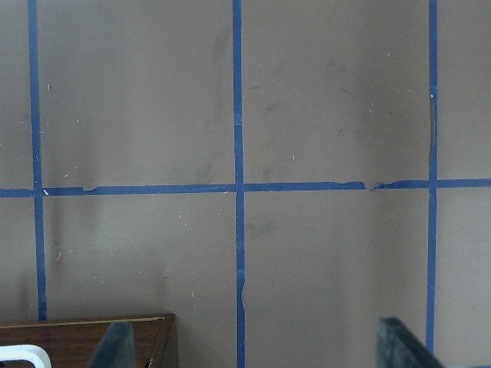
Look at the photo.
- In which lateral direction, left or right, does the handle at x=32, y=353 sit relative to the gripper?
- left
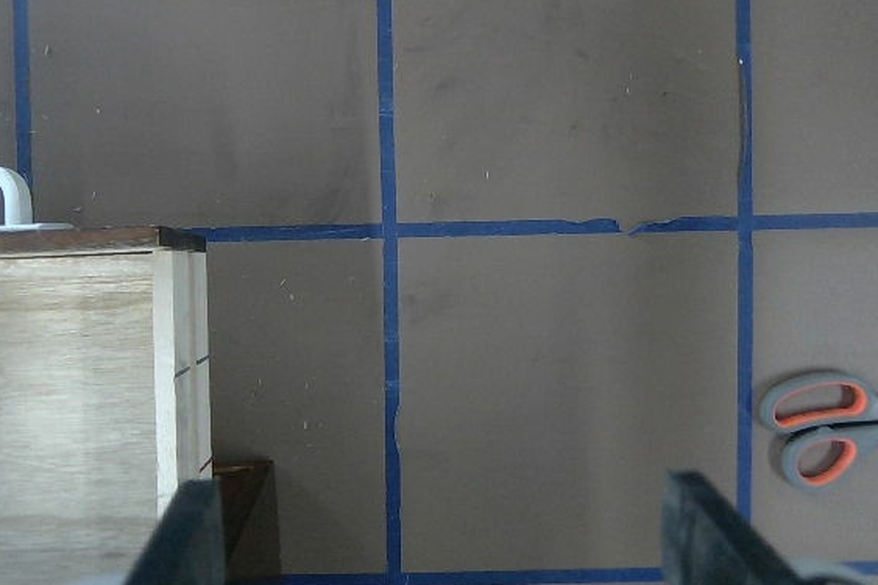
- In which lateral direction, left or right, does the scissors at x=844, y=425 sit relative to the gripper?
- right
